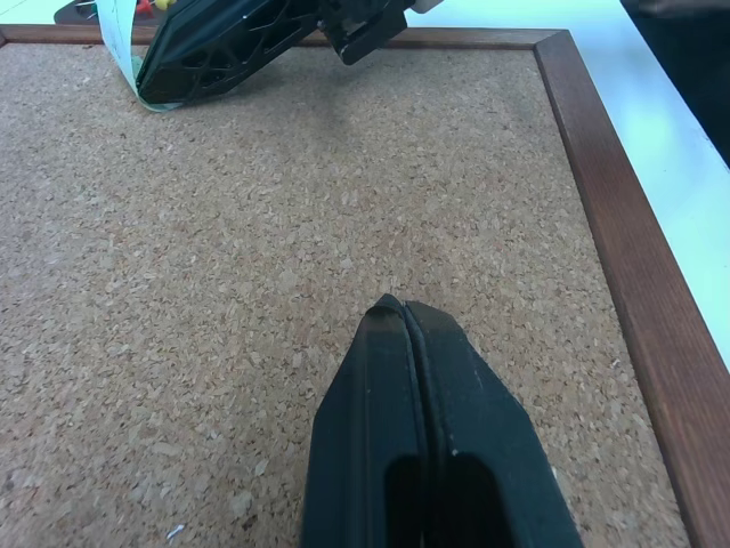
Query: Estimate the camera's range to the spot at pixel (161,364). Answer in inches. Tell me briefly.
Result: Estimated at 4 inches.
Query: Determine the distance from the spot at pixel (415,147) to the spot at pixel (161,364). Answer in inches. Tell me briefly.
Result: Looks like 4 inches.
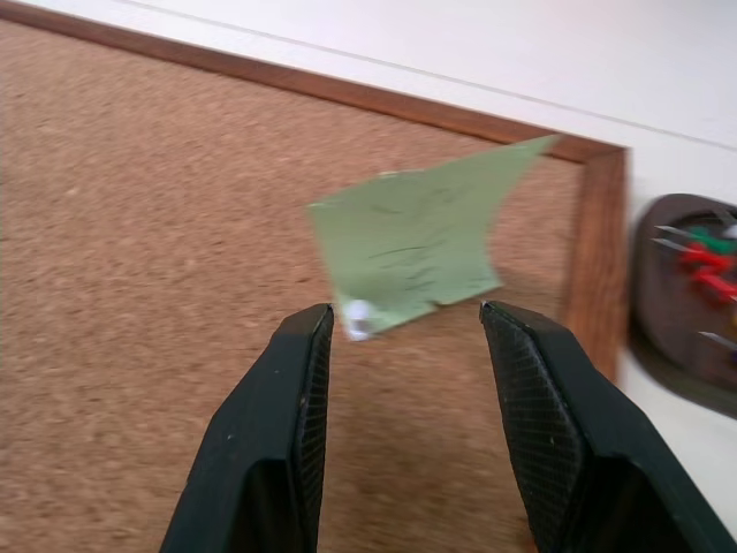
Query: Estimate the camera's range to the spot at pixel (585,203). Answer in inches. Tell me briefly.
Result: Estimated at 7 inches.
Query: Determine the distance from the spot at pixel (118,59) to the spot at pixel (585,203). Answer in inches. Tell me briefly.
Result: Looks like 9 inches.
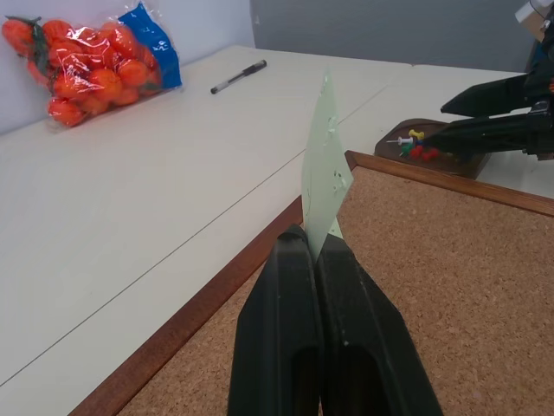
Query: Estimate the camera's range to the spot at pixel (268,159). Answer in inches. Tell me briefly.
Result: Estimated at 13 inches.
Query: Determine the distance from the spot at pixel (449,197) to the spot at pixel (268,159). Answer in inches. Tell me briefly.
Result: Looks like 7 inches.
